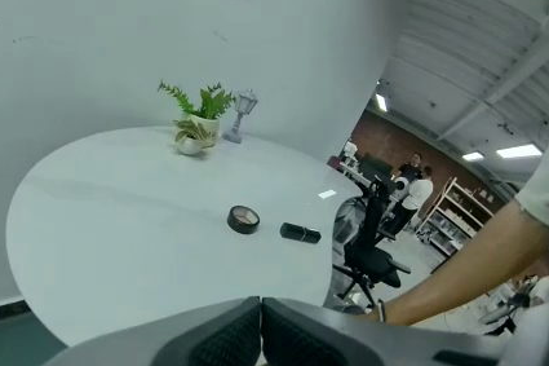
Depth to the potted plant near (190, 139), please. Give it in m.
0.411

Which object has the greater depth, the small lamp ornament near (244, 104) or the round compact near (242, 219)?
small lamp ornament

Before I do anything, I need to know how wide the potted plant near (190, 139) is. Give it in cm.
8.8

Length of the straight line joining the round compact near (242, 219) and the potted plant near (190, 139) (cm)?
24.2

